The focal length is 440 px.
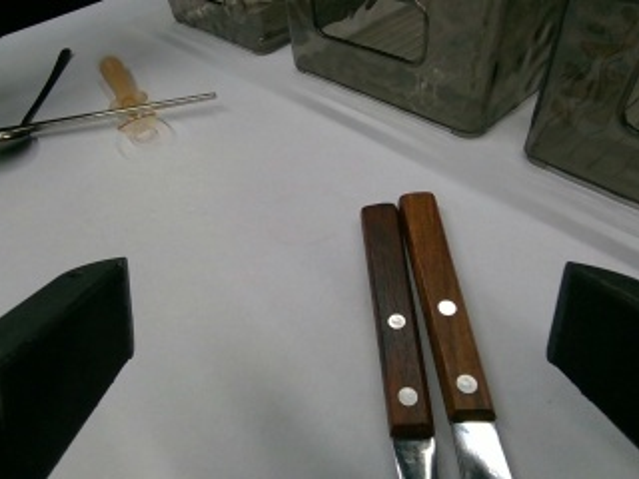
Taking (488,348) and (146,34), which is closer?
(488,348)

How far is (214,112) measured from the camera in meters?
0.280

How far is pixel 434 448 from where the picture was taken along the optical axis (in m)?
0.127

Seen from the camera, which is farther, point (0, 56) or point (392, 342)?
point (0, 56)

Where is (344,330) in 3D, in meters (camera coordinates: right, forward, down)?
(0.009, 0.160, 0.033)

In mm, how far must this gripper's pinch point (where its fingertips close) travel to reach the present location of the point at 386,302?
49

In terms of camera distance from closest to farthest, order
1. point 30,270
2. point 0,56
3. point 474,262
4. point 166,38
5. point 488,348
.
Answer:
point 488,348 < point 474,262 < point 30,270 < point 166,38 < point 0,56

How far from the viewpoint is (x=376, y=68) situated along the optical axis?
0.807 ft

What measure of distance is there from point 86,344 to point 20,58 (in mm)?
453

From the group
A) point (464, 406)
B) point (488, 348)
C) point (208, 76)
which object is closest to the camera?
point (464, 406)

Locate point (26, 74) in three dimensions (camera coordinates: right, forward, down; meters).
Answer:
(-0.261, 0.370, -0.147)

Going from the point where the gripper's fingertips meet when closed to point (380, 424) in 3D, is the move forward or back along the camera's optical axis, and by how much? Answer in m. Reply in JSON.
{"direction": "forward", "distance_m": 0.023}

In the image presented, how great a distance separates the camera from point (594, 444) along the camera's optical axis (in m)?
0.126

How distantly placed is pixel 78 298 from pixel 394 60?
20.9 cm

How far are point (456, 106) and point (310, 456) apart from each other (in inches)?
6.87

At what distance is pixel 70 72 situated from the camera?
35.9 centimetres

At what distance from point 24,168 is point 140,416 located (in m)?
0.202

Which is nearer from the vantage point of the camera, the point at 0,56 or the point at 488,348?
the point at 488,348

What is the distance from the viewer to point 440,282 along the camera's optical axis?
0.515 feet

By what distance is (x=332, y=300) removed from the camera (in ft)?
0.557

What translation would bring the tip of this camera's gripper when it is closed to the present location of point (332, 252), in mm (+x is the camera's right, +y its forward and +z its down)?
(3, 74, -1)

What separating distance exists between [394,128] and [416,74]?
0.030 meters

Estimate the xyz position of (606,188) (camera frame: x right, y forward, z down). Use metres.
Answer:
(0.121, 0.190, -0.022)

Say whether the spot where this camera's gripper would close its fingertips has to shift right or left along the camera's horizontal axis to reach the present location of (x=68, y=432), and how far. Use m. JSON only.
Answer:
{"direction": "left", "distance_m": 0.043}

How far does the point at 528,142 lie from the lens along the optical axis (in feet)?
0.674

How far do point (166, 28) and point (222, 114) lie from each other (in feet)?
0.612

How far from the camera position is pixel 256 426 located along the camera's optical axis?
140 millimetres
